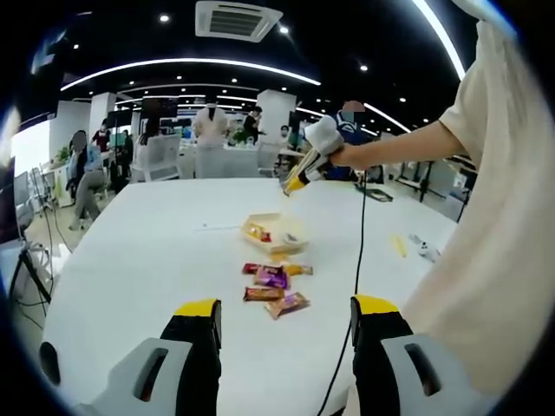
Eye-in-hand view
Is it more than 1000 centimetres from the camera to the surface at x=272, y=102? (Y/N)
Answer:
N.
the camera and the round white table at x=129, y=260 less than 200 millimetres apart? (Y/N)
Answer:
N.
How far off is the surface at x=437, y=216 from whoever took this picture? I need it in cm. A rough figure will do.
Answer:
Approx. 116 centimetres.
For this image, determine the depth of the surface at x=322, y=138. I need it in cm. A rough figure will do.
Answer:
Approx. 36 centimetres.
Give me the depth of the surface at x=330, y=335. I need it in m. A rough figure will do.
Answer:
Approx. 0.28 metres.
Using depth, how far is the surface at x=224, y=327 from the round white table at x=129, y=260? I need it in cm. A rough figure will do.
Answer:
Approx. 32 centimetres.
